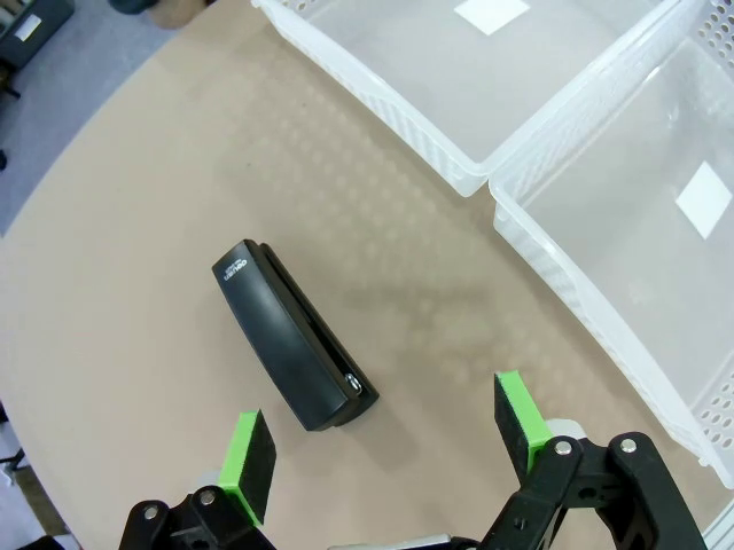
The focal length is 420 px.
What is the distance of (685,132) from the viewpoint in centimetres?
22.6

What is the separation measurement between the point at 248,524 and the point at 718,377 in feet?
0.958

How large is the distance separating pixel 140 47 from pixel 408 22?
1677mm

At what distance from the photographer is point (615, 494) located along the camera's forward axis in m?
0.085

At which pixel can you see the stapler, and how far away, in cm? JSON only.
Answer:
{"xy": [294, 337], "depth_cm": 20.4}

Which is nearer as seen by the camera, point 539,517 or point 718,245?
point 539,517

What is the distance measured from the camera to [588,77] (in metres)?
0.169

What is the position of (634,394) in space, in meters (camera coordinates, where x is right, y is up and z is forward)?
(0.167, -0.071, 0.217)

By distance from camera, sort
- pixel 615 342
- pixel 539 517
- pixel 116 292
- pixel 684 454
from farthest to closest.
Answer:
pixel 116 292 > pixel 684 454 > pixel 615 342 > pixel 539 517

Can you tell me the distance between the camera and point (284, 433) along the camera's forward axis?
24.6cm

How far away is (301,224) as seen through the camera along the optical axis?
25.9cm

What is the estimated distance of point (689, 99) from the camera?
0.746 feet

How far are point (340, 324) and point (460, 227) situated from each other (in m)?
0.093

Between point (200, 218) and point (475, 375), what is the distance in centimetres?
20.7

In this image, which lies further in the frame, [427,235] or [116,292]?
[116,292]

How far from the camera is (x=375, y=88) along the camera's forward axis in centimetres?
18.3

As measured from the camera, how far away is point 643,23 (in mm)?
169

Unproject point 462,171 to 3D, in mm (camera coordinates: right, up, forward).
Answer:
(42, 49, 177)
